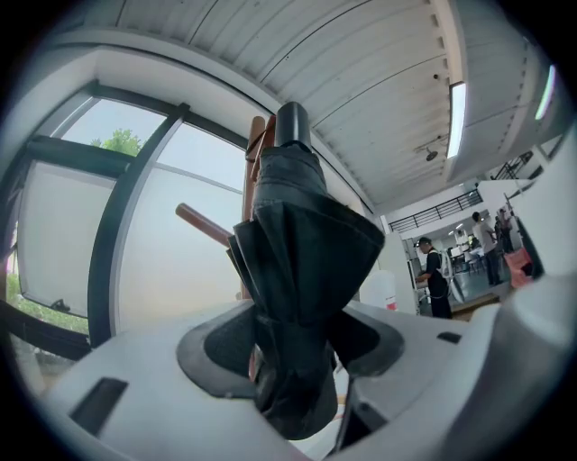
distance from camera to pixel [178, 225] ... 0.59 metres
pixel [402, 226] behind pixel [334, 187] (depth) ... 3.57 metres
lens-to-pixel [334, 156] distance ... 1.50 metres
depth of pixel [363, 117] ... 1.13 metres
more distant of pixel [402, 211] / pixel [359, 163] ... Pixel [402, 211]
